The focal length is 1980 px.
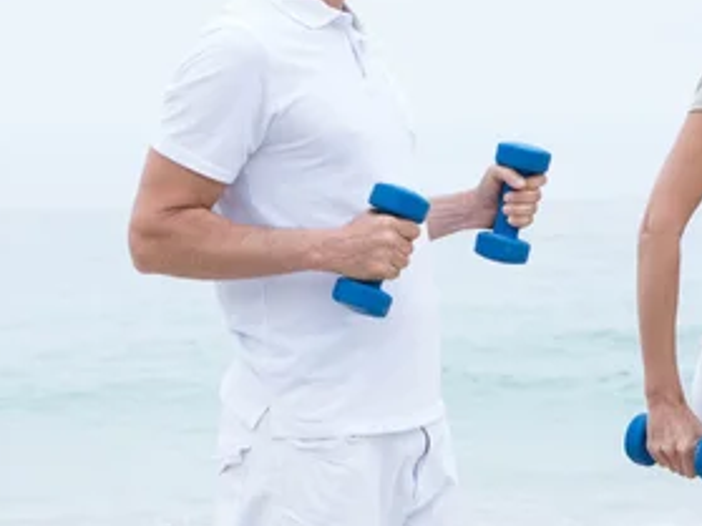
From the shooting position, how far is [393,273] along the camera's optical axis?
2.13 m

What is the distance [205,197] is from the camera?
219 cm

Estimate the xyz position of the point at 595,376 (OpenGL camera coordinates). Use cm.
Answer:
(152, -71, -1237)

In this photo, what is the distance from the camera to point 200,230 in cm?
216

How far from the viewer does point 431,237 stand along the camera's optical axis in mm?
2525

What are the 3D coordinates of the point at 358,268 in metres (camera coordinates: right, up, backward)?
(0.01, -0.01, -2.12)

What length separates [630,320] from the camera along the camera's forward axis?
44.7ft

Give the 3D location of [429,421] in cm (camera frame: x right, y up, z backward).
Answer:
(9, -18, -230)

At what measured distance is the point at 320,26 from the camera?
2280 mm

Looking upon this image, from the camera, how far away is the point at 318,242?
2.13m

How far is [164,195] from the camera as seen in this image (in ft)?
7.14

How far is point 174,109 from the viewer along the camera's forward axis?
2.18 meters
